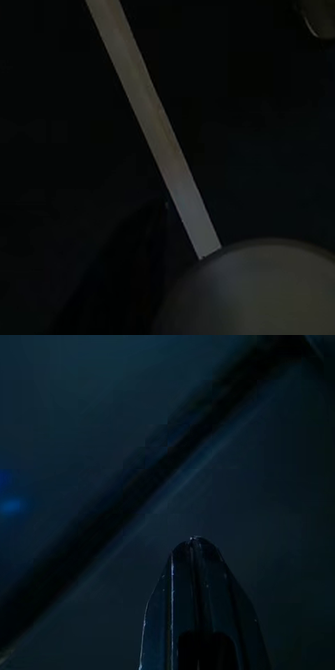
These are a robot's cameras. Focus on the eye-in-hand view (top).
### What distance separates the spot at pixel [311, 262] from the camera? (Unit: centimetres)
8.5 cm

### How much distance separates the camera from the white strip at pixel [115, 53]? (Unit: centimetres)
30.4 cm

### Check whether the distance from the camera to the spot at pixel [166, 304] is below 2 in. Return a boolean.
False

